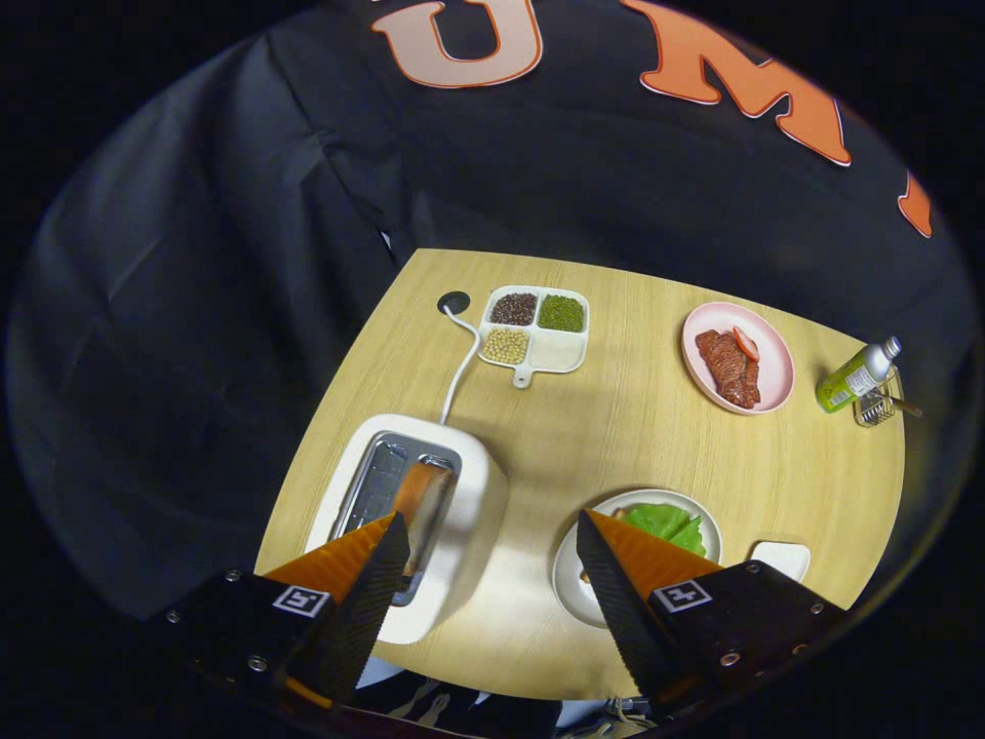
If this photo were printed across a two-page spread, which page would the pink plate at 776,370 be on, left or right?
Answer:
Right.
To keep a napkin apart from the pink plate at 776,370, which side of the photo, left or right, should it be placed on?
Answer:
Left.
Printed on a clear overhead transparency and flipped over, which side of the leafy greens would the white toaster show up on, left or right?
Answer:
Right.
